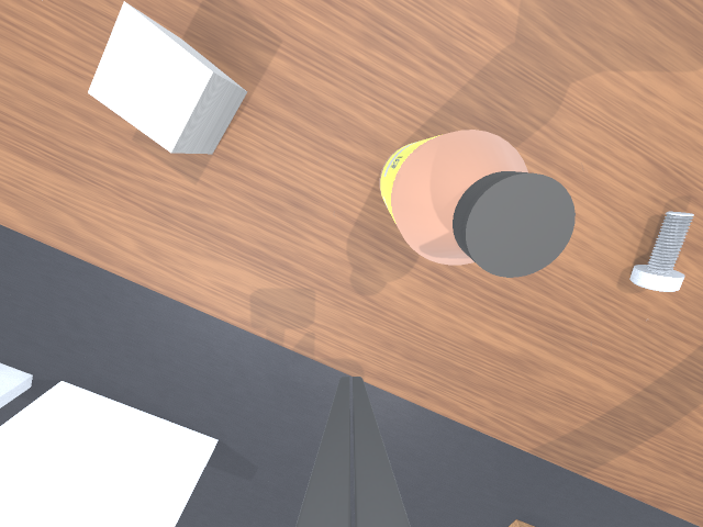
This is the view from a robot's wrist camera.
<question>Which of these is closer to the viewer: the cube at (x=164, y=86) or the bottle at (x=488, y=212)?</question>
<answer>bottle</answer>
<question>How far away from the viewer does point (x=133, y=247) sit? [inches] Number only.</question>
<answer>10.7</answer>
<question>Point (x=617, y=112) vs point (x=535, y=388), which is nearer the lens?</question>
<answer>point (x=617, y=112)</answer>
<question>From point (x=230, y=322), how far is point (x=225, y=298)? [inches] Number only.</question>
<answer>1.0</answer>
